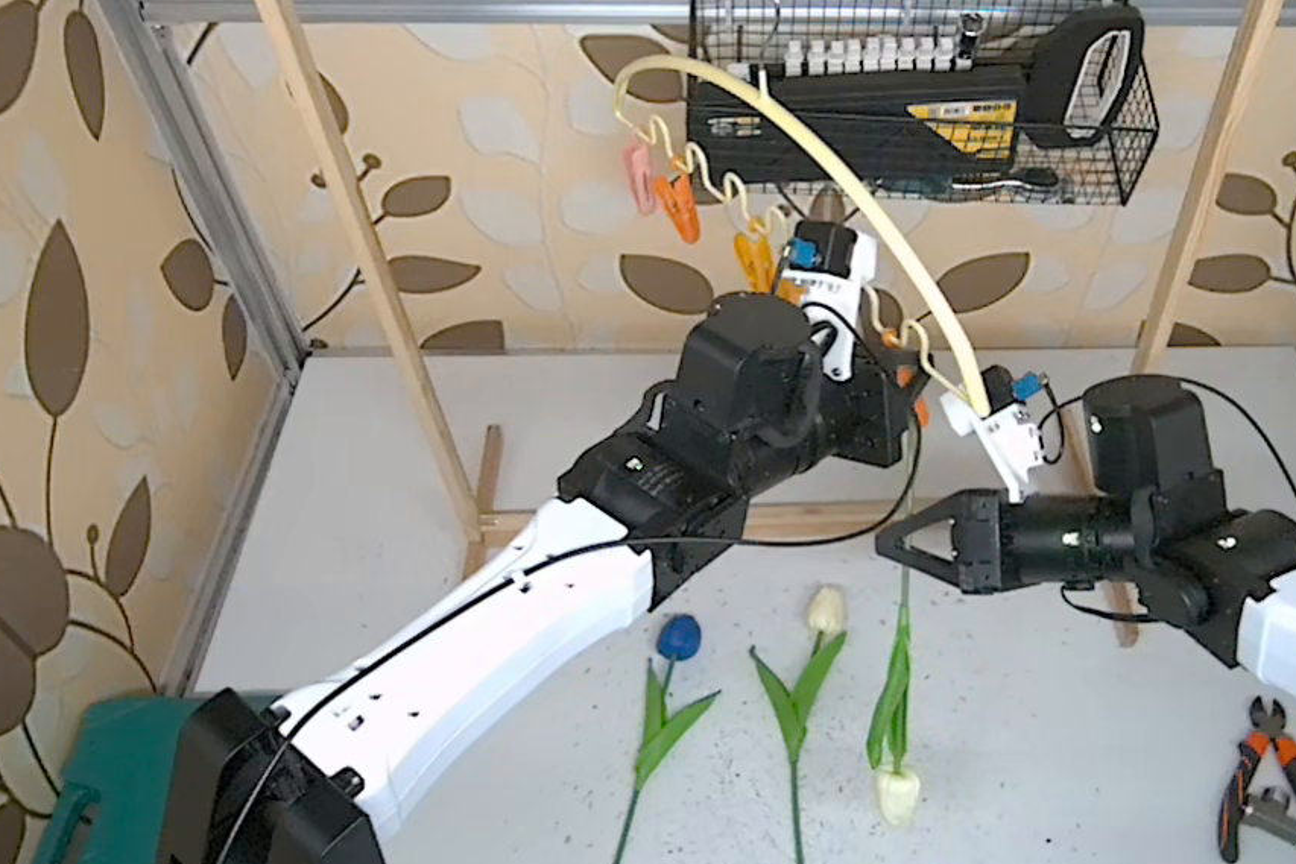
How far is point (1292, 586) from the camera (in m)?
0.581
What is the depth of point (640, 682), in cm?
97.3
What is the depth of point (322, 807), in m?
0.435
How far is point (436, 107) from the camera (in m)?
1.046
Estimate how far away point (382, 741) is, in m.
0.461
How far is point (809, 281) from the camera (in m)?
0.669
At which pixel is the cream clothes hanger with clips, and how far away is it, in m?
(906, 330), 0.710 m
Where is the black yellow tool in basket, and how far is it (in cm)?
(991, 134), 84.7 cm
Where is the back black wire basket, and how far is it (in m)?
(859, 73), 0.845 m
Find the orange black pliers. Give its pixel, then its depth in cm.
(1267, 723), 94.9 cm
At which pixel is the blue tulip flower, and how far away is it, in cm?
(679, 635), 97.9 cm
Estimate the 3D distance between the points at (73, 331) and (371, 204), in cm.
30.6
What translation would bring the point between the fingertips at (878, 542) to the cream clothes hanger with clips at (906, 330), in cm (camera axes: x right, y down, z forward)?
0.9, -14.0, -7.2
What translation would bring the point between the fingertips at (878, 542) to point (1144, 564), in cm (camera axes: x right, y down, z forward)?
13.5, 0.2, -14.6
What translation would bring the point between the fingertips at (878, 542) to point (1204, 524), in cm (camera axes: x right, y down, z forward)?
17.6, -1.9, -12.6
